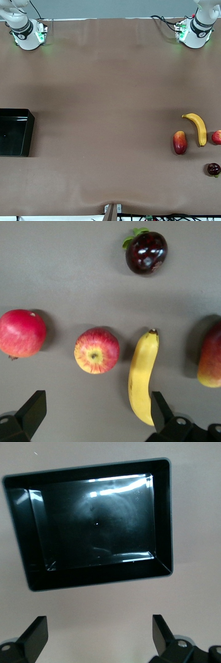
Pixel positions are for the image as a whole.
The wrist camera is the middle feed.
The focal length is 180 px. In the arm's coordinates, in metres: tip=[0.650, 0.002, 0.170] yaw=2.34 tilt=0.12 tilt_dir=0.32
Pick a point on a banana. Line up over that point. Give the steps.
Banana: at (142, 376)
Where the gripper would land: (106, 360)
Offset right in the picture: about 0.059 m
Offset up in the picture: about -0.039 m
Picture right, in the arm's axes = (cos(yaw), sin(yaw)) = (cos(2.34), sin(2.34)) = (-0.696, 0.718)
Picture up, in the arm's axes = (-sin(yaw), cos(yaw)) = (-0.718, -0.696)
Move = offset right * picture right + offset up * picture up = 0.059 * (-0.696, 0.718) + (-0.039) * (-0.718, -0.696) = (-0.013, 0.070) m
Target = tip + move = (0.650, 0.002) + (-0.013, 0.070) = (0.637, 0.072) m
Length of the move = sqrt((-0.013)^2 + 0.070^2) = 0.071 m
Lined up to begin with (within 0.02 m)? 0.071 >= 0.02, so no
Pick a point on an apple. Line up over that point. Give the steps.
Apple: at (96, 350)
Where the gripper would land: (106, 360)
Offset right in the picture: about -0.014 m
Offset up in the picture: about 0.015 m
Picture right, in the arm's axes = (cos(yaw), sin(yaw)) = (cos(2.34), sin(2.34)) = (-0.696, 0.718)
Picture up, in the arm's axes = (-sin(yaw), cos(yaw)) = (-0.718, -0.696)
Move = offset right * picture right + offset up * picture up = -0.014 * (-0.696, 0.718) + 0.015 * (-0.718, -0.696) = (-0.001, -0.020) m
Target = tip + move = (0.650, 0.002) + (-0.001, -0.020) = (0.649, -0.018) m
Length of the move = sqrt((-0.001)^2 + (-0.020)^2) = 0.02002 m
Lined up to begin with (within 0.02 m)? 0.02002 >= 0.02, so no
